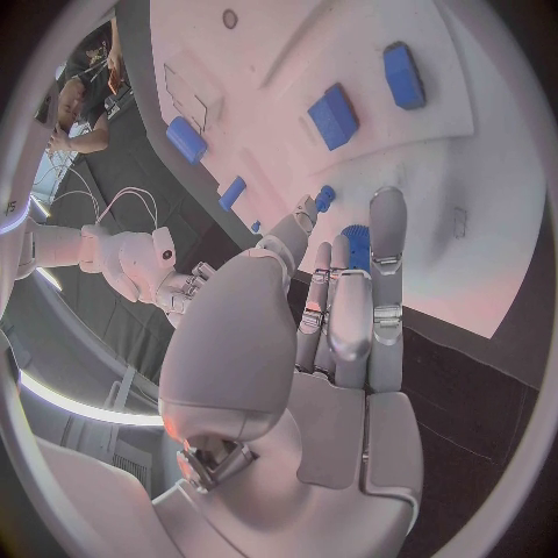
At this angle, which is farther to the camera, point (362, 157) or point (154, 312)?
point (154, 312)

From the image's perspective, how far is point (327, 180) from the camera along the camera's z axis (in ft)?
0.39

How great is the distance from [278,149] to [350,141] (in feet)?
0.24

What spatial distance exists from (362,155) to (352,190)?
35 mm

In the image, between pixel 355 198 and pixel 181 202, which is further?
pixel 181 202

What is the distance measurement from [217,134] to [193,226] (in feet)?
4.18

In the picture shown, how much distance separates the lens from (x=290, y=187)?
15.9 centimetres

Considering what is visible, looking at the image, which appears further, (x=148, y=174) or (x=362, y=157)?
(x=148, y=174)

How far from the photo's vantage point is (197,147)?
186 mm

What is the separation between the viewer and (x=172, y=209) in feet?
3.63

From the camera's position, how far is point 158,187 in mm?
1013

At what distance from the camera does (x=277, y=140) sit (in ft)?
0.39

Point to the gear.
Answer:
(353,247)

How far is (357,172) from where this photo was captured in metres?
0.09

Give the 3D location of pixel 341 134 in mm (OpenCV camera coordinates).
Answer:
(28, -56, 61)

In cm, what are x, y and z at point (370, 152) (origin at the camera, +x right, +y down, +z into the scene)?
(5.0, -5.8, 7.1)

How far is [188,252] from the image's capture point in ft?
4.02

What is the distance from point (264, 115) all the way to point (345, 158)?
74 mm
